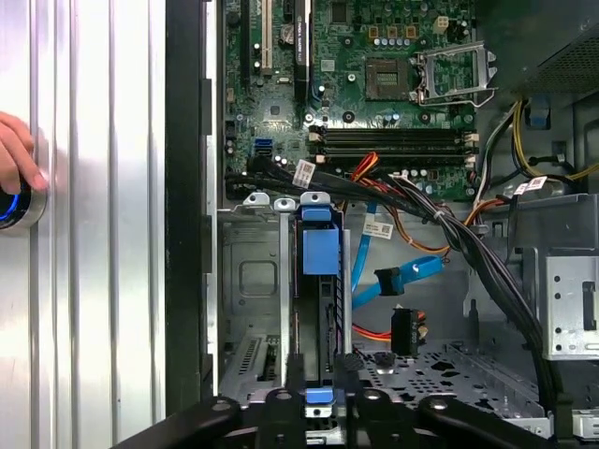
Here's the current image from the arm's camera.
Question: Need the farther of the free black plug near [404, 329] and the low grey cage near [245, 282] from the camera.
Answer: The low grey cage

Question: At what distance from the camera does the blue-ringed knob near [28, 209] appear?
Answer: 356 mm

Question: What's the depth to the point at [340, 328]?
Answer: 226 mm

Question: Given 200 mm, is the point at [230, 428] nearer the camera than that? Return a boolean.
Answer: True

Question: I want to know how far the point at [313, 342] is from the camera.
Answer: 220 mm

